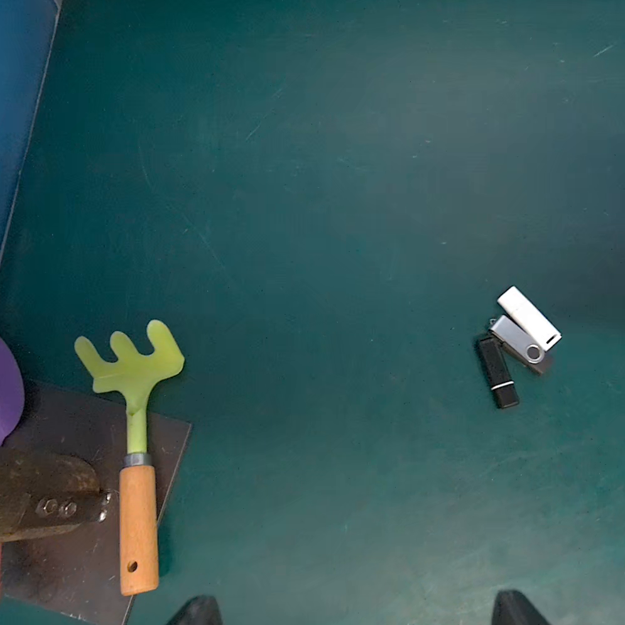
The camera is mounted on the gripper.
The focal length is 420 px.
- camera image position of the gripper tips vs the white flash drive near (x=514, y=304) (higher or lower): Lower
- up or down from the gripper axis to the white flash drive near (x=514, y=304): Down
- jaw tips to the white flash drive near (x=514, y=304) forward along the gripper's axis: 260mm
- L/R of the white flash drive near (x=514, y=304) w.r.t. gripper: Right
